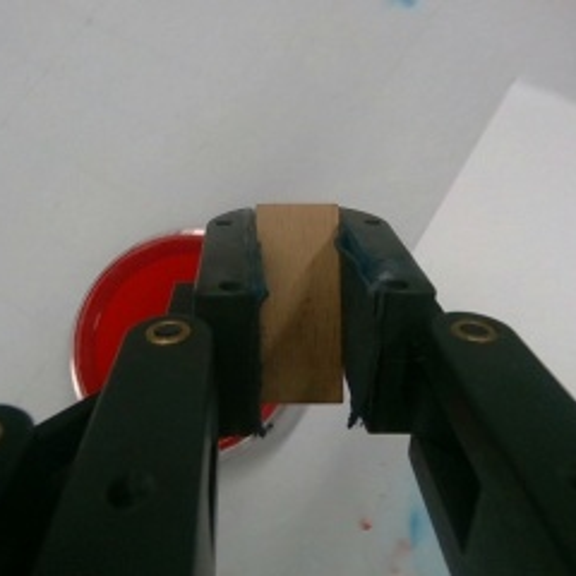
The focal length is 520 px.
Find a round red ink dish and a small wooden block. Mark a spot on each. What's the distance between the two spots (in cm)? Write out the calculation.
Round red ink dish: at (159, 265), depth ≈ 18.4 cm
Small wooden block: at (296, 226), depth ≈ 10.1 cm
Difference in the image plane ≈ 4.4 cm
Depth difference = 18.4 - 10.1 = 8.3 cm
Distance = √(difference in the image plane² + depth difference²) = √(4.4² + 8.3²) = 9.4 cm
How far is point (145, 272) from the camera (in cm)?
18.3
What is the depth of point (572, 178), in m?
0.193
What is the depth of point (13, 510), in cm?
5.5
